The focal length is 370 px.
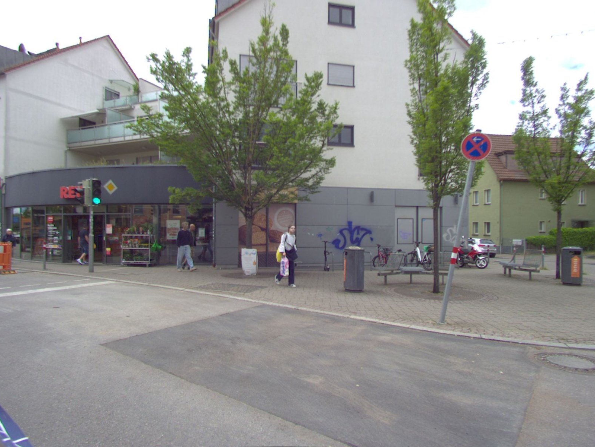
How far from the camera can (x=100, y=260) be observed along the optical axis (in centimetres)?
2000

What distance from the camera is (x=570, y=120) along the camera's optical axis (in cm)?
1237

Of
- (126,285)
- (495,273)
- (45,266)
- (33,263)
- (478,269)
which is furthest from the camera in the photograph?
(33,263)

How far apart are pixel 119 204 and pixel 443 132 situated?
14.4 meters

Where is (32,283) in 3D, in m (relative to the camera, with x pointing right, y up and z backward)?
(-8.11, -1.78, -11.08)

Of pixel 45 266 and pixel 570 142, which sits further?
pixel 45 266

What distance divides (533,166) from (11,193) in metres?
24.7

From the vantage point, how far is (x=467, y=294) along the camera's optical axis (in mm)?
8778

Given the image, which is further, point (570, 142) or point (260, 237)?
point (260, 237)

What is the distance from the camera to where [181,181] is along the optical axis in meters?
16.7

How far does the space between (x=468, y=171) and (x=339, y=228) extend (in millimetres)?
8973

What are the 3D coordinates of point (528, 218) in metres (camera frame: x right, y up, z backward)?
(19.99, 0.46, -32.90)

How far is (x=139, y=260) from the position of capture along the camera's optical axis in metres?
16.2

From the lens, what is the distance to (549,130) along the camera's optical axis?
1186 centimetres

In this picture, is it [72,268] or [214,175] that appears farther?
[72,268]

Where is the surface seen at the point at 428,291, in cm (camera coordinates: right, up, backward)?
(325, -164, -940)

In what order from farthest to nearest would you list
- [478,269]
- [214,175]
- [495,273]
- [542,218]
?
[542,218]
[478,269]
[495,273]
[214,175]

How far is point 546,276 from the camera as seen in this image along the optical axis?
12.7 meters

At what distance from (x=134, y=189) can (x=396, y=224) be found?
41.0ft

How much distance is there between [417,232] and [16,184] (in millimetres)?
21232

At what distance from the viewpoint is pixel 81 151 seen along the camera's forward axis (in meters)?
24.3

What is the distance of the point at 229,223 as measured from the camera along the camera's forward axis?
16.1m

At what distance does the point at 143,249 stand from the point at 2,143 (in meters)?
13.1
